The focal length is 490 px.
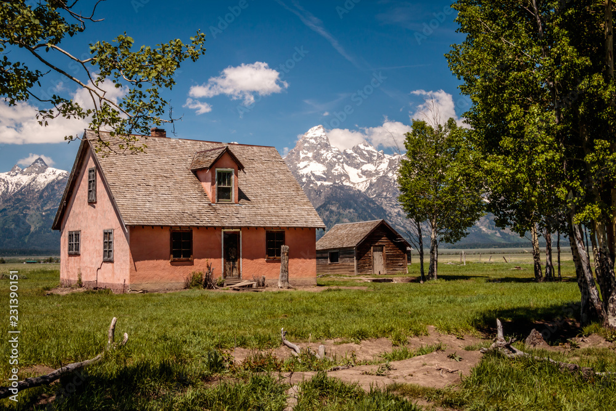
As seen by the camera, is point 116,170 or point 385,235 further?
point 385,235

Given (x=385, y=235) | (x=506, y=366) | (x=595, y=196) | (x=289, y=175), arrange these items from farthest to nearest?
1. (x=385, y=235)
2. (x=289, y=175)
3. (x=595, y=196)
4. (x=506, y=366)

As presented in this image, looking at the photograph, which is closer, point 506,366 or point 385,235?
point 506,366

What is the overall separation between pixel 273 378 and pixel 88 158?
77.6 ft

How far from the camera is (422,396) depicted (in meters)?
7.21

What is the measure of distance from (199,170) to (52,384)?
20917mm

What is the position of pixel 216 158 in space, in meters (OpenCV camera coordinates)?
(-5.03, -2.57, 26.69)

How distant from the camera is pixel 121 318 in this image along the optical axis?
14.0 m

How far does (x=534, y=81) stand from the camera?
12.7 m

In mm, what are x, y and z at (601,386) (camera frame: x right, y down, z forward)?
(4602, 2839, 7609)

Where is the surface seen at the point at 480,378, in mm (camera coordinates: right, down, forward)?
(2824, 2830, 7934)

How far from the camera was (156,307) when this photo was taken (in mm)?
16922

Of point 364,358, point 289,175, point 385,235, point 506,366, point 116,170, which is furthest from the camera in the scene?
point 385,235

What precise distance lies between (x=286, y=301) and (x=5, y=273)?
114ft

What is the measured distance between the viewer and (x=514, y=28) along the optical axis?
13.4 m

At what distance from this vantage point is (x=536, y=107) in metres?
11.9

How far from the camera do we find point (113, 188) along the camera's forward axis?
24.2m

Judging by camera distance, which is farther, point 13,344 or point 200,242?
point 200,242

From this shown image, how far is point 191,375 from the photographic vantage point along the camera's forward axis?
8.16 metres

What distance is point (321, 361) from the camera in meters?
9.25

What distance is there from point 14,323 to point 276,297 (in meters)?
11.8

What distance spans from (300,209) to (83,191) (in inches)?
491

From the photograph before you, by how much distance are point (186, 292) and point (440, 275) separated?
77.8 ft
